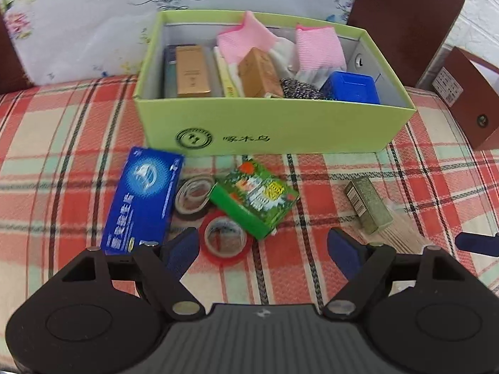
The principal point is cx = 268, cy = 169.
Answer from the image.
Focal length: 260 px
how far is the green packet from the camera along each axis (x right, y down, z forward)? give three numbers in inches.
Answer:
(-0.4, 0.9, 8.9)
